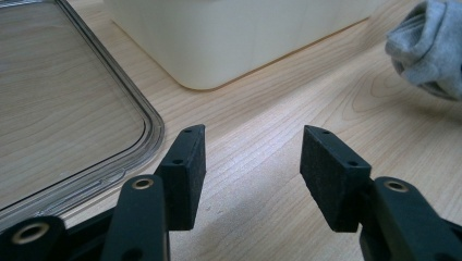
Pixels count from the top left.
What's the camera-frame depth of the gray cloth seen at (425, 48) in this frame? Around 132 mm.
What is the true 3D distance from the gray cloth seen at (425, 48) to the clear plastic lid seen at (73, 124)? Around 223 mm.
